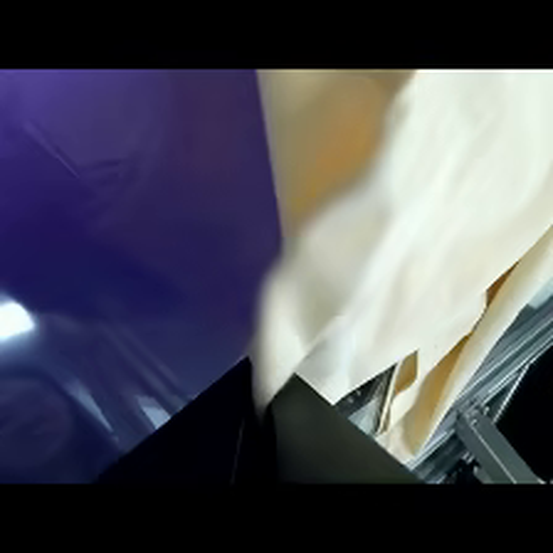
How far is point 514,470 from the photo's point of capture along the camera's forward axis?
434mm

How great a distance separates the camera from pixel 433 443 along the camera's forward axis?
17.82 inches

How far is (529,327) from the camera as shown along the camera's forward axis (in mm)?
564

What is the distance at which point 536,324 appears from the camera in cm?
57.4

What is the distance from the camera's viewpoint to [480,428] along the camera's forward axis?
459 mm

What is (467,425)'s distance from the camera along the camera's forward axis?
1.508 ft

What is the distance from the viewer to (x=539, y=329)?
0.575 meters
